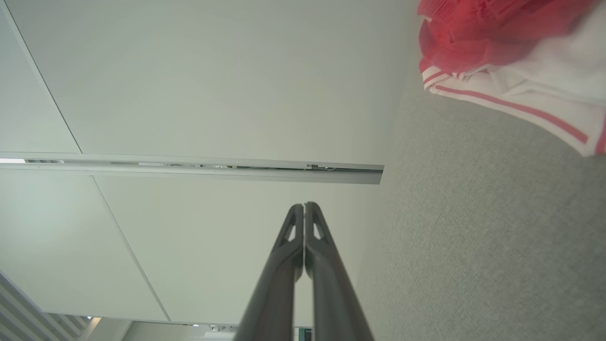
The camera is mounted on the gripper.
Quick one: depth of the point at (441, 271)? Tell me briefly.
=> 200 mm.
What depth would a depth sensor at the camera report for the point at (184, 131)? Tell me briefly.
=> Its depth is about 680 mm.
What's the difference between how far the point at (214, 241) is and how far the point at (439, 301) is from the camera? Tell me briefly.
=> Close to 686 mm.
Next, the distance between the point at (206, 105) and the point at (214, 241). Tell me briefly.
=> ~500 mm
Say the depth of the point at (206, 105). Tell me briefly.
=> Roughly 640 mm from the viewpoint.
